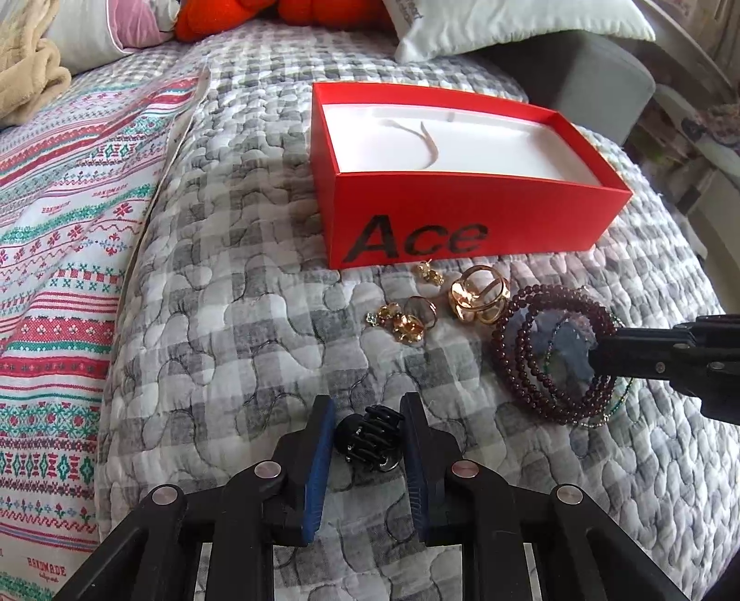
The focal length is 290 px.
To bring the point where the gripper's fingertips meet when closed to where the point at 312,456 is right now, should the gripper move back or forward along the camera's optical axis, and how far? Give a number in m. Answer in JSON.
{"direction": "back", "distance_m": 0.046}

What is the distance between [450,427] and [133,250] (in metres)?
0.230

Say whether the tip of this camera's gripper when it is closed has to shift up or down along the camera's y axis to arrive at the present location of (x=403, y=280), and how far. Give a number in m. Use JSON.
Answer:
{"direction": "up", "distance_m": 0.050}

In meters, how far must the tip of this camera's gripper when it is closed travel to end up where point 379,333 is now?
0.031

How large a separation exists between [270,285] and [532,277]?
0.471 ft

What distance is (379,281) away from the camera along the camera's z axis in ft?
0.539

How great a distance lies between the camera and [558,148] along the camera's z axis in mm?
193

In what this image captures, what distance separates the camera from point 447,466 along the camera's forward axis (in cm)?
7.8

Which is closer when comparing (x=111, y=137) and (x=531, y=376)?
(x=531, y=376)

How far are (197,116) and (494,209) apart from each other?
278mm

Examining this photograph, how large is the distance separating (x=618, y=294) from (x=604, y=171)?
0.083 m

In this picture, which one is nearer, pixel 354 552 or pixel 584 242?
pixel 354 552

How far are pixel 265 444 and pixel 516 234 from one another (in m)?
0.159

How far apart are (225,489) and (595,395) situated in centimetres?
16.0

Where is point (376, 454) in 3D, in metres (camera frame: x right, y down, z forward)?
(0.002, 0.048, 0.108)

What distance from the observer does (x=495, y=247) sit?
17.7 cm

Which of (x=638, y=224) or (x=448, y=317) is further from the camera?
(x=638, y=224)

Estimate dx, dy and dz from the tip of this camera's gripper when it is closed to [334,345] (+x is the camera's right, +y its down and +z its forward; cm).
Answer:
(-1.5, -2.0, 1.2)

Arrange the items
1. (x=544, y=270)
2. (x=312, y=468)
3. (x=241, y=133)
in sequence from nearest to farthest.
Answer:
(x=312, y=468) → (x=544, y=270) → (x=241, y=133)

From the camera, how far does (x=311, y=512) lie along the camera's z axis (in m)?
0.070

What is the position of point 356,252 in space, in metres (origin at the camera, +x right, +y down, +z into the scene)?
(-0.007, -0.027, 0.156)

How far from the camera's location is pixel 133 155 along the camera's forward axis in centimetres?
25.6

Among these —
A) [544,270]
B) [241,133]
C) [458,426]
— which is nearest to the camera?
[458,426]

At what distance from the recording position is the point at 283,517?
0.066m

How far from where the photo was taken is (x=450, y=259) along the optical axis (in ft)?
0.586

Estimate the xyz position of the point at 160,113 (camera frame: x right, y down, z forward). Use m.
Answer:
(-0.234, -0.220, 0.277)

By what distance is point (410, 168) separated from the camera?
0.163 meters
